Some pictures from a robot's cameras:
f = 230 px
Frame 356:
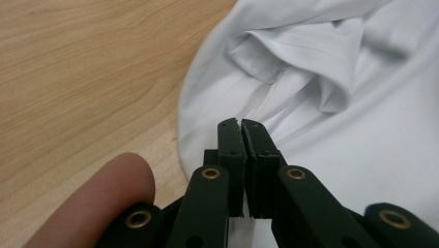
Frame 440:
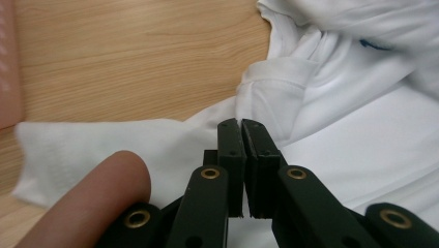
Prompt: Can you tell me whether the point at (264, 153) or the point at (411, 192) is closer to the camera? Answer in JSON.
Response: {"result": "point at (264, 153)"}

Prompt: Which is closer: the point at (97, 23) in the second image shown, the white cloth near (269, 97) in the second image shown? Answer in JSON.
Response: {"result": "white cloth near (269, 97) in the second image shown"}

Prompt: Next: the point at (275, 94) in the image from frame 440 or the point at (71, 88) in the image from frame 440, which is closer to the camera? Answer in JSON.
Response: {"result": "point at (275, 94) in the image from frame 440"}

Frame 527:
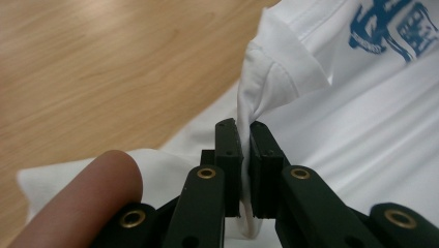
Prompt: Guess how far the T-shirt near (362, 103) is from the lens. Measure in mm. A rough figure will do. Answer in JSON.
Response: {"result_mm": 161}

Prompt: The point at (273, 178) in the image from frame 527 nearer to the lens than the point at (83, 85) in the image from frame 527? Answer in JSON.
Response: {"result": true}

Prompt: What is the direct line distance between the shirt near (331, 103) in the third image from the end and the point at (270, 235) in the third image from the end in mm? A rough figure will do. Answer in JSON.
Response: {"result_mm": 73}

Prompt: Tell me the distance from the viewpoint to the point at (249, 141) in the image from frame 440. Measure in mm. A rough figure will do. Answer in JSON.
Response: {"result_mm": 86}

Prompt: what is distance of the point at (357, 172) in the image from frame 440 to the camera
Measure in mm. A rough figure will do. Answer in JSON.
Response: {"result_mm": 127}

